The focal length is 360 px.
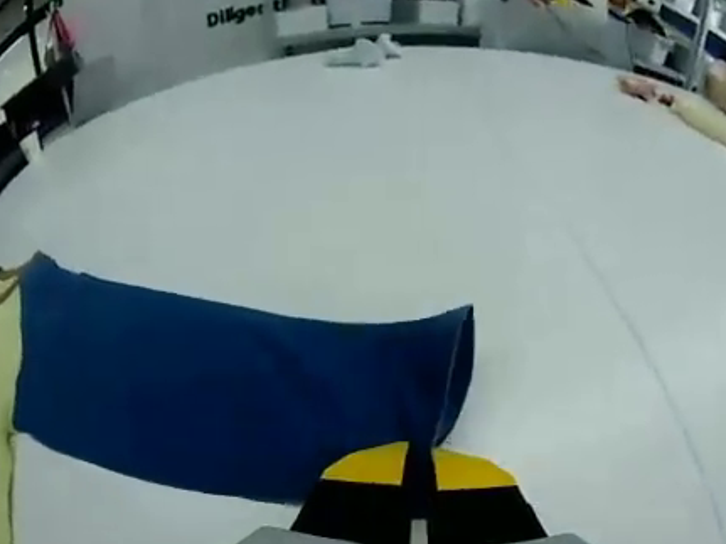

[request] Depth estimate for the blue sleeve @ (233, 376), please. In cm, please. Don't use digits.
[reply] Fifteen centimetres.
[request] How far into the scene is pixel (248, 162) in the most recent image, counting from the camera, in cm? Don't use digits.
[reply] Thirty-five centimetres.
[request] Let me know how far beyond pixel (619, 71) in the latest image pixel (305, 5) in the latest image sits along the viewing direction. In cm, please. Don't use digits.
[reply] One hundred fourteen centimetres.
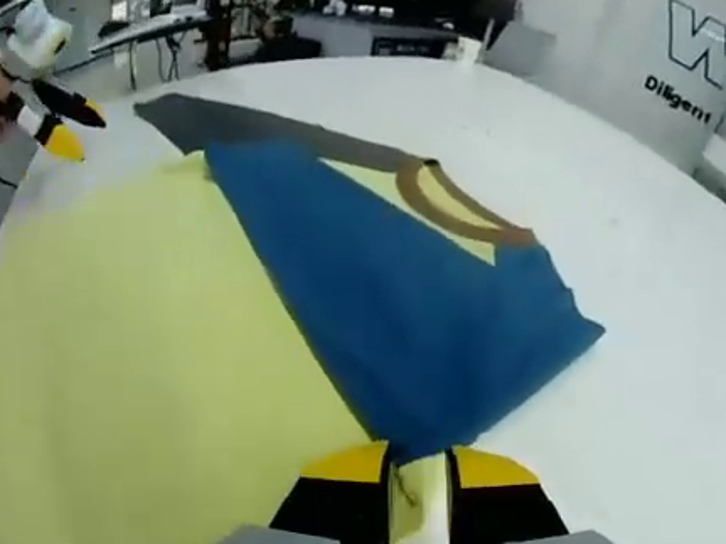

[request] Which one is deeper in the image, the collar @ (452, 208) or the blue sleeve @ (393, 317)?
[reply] The collar.
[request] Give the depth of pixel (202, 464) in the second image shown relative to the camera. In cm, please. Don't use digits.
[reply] Thirteen centimetres.
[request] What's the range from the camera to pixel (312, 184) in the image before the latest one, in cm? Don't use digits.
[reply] Thirty centimetres.
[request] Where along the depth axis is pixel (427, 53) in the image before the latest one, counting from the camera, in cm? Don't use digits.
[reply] Seventy-three centimetres.
